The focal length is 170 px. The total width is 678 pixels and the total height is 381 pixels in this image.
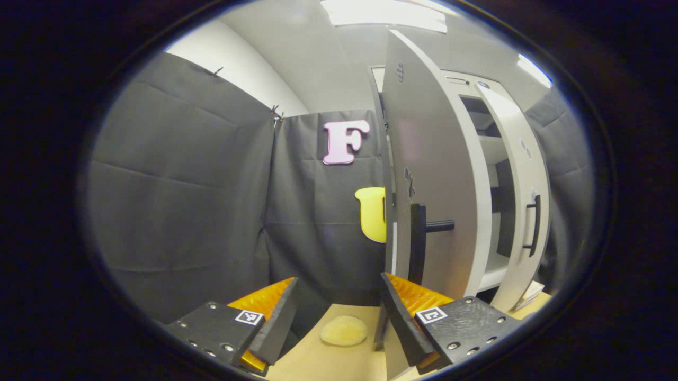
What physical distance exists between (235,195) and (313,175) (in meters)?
0.473

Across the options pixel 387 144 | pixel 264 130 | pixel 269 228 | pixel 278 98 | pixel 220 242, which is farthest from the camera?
pixel 278 98

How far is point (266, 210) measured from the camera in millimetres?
959

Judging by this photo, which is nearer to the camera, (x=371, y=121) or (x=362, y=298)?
(x=362, y=298)

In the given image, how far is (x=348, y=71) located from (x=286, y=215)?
2533mm

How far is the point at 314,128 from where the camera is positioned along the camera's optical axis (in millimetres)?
1111

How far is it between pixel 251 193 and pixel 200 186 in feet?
1.057

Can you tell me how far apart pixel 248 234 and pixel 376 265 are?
28.36 inches

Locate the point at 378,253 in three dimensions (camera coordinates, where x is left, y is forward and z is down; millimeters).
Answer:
(-214, 835, 361)

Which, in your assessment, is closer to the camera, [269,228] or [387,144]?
[387,144]

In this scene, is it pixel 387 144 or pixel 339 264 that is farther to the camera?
pixel 339 264

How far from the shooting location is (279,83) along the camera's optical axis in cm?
202.4

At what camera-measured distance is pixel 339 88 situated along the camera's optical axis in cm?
235.9

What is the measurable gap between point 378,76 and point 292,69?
2.474 metres

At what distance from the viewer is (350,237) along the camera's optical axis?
34.49 inches

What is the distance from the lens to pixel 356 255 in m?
0.855

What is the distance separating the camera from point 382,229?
2.759 feet

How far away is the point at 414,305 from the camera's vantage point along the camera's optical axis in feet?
0.272

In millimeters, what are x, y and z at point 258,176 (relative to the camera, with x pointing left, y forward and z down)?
(486, 940, -119)

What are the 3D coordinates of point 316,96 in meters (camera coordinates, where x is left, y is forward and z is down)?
(0.398, 2.593, -2.006)

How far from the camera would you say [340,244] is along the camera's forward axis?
2.878 feet

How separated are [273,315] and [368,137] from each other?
1.107m

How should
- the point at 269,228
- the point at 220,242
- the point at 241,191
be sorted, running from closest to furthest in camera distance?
the point at 220,242 → the point at 241,191 → the point at 269,228
